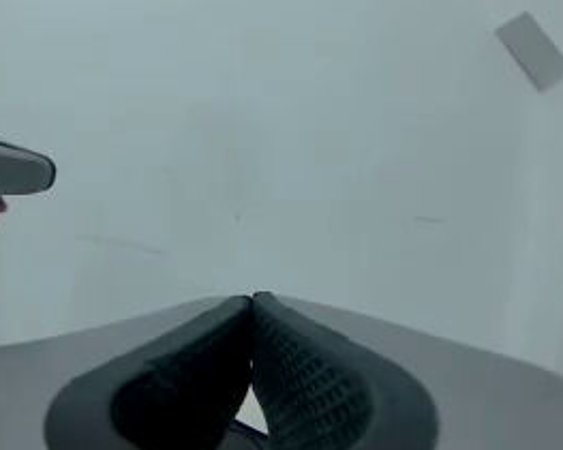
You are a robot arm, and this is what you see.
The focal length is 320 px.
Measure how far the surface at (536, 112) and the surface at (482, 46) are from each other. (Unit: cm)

29 cm

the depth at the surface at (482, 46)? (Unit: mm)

844 mm

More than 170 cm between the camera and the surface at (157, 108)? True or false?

false

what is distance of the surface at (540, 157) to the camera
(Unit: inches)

35 in

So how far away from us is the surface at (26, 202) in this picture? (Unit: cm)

83 cm

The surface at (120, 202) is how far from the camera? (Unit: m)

0.85 m

